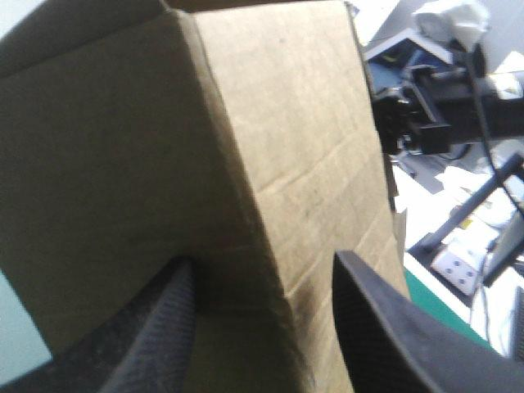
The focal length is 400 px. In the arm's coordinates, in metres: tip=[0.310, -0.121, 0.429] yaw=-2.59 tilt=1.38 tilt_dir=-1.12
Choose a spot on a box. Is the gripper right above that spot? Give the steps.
Box: pixel (270, 123)
Where the gripper would land: (264, 282)
Offset right in the picture: about -0.015 m
Offset up in the picture: about 0.027 m
Picture right, in the arm's axes = (cos(yaw), sin(yaw)) = (cos(-2.59), sin(-2.59)) = (-0.852, -0.524)
Picture up, in the arm's axes = (-sin(yaw), cos(yaw)) = (0.524, -0.852)
Move = offset right * picture right + offset up * picture up = -0.015 * (-0.852, -0.524) + 0.027 * (0.524, -0.852) = (0.027, -0.015) m
New position = tip + move = (0.310, -0.121) + (0.027, -0.015) = (0.337, -0.136) m
Distance to move = sqrt(0.027^2 + (-0.015)^2) = 0.031 m
Lined up (within 0.02 m)? 0.031 >= 0.02, so no
